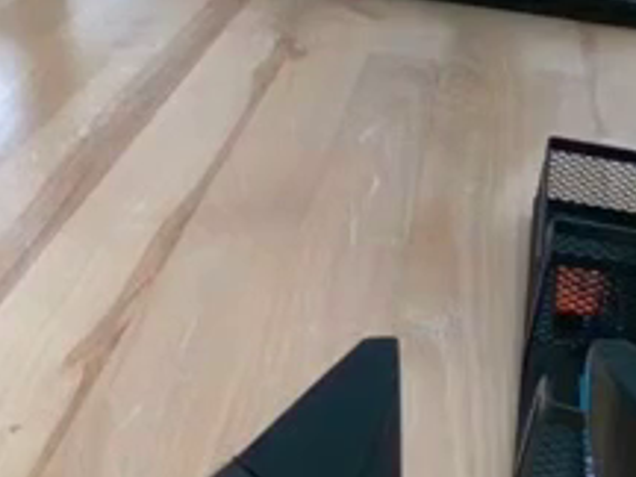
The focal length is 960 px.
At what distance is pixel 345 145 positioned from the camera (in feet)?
1.58

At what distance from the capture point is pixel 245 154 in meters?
0.47

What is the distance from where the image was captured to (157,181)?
43.7 centimetres

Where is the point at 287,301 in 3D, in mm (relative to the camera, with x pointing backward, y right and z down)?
(-364, -11, 24)

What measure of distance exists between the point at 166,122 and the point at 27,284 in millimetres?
150

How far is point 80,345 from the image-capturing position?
33.4 cm

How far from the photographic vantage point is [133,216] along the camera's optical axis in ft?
1.34

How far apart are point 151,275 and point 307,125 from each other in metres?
0.16

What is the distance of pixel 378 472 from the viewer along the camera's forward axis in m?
0.08

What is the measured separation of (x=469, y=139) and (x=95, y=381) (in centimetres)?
25.6

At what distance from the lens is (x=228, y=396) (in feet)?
1.04

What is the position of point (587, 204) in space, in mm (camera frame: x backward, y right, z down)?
(-428, 125, -16)

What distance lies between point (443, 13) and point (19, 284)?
1.351 feet

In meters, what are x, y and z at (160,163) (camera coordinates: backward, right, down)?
(-0.451, -0.072, -0.035)

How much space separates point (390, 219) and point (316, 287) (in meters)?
0.06

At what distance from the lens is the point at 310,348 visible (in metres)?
0.34

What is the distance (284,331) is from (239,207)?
0.296 feet

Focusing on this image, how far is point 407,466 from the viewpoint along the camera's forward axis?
0.29 meters
